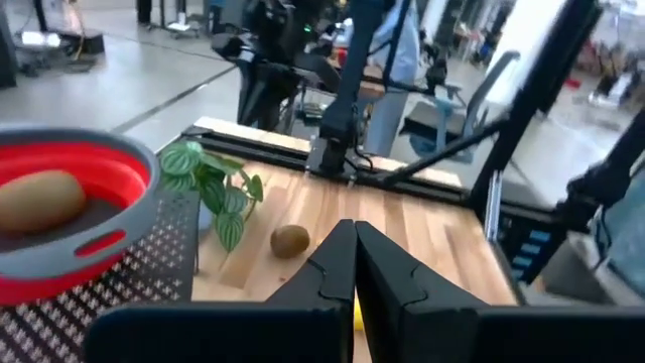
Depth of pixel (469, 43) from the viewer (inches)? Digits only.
171.4
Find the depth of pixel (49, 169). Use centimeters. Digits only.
33.7
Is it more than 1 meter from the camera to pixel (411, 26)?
yes
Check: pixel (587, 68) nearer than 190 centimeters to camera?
no
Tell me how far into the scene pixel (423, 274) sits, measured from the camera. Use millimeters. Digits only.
69
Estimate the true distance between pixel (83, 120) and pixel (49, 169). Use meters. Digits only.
2.702
